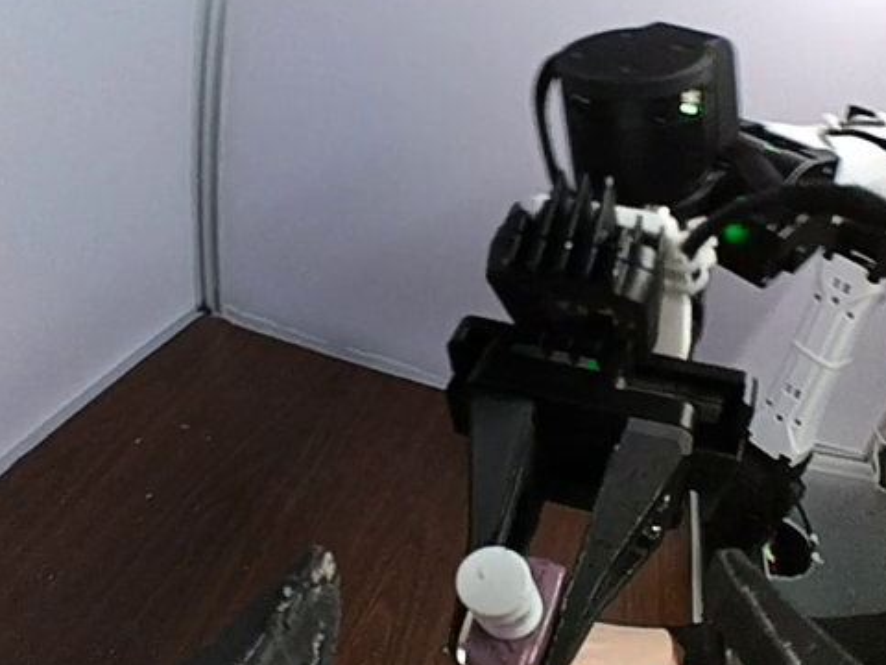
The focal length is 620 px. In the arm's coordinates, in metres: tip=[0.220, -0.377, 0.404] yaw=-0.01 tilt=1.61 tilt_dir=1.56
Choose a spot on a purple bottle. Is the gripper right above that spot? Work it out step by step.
Purple bottle: pixel (510, 593)
Where the gripper would land: below the picture
Offset right in the picture ≈ 0.001 m
Offset up in the picture ≈ 0.015 m
Picture right, in the arm's axes = (cos(yaw), sin(yaw)) = (cos(-0.01), sin(-0.01)) = (1.000, -0.010)
Picture up, in the arm's axes = (-sin(yaw), cos(yaw)) = (0.010, 1.000)
Move = offset right * picture right + offset up * picture up = 0.001 * (1.000, -0.010) + 0.015 * (0.010, 1.000) = (0.001, 0.015) m
Target = tip + move = (0.220, -0.377) + (0.001, 0.015) = (0.221, -0.362) m
Distance to move = sqrt(0.001^2 + 0.015^2) = 0.015 m
Lined up (within 0.02 m)? 0.015 < 0.02, so yes
